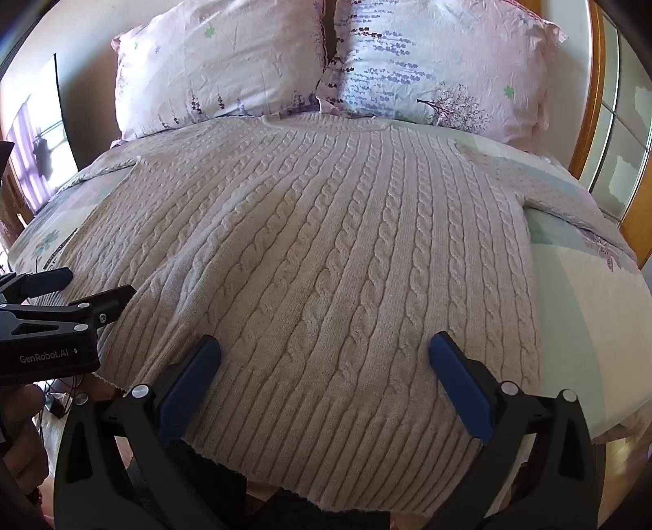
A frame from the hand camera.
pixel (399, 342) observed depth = 114 millimeters.
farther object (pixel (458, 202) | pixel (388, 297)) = Pixel (458, 202).
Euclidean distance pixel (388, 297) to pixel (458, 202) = 132 millimeters.
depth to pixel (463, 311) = 124 millimeters.
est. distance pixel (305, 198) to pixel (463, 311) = 142 millimeters.
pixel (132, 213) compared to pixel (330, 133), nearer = Pixel (132, 213).
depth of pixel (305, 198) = 195 millimeters.
